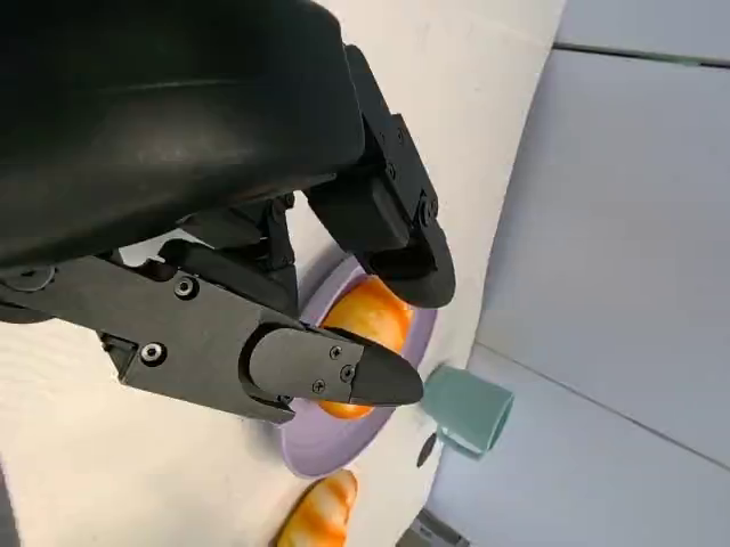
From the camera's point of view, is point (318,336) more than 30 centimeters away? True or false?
False.
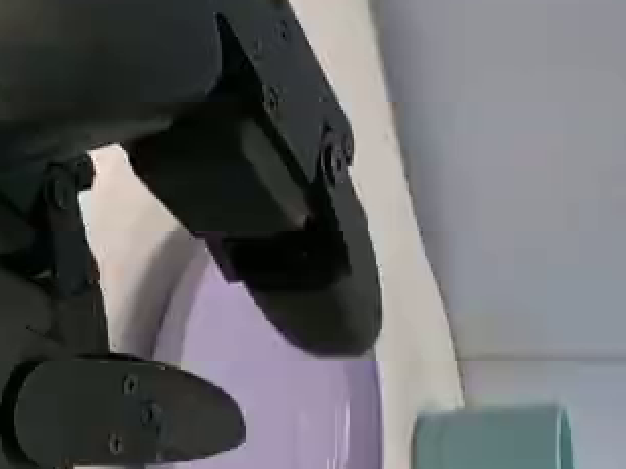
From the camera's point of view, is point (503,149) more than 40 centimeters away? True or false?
True.
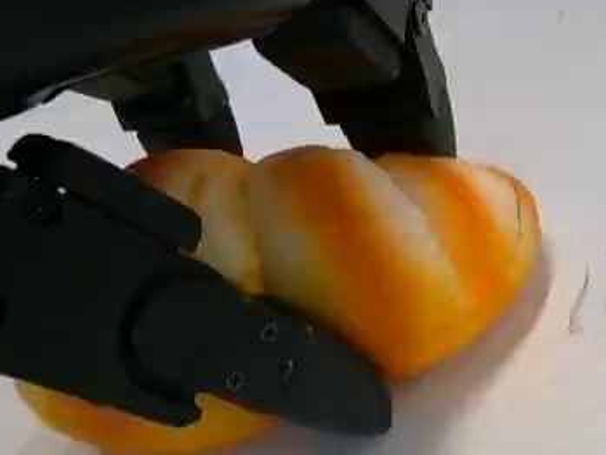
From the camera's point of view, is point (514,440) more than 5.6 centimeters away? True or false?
True.
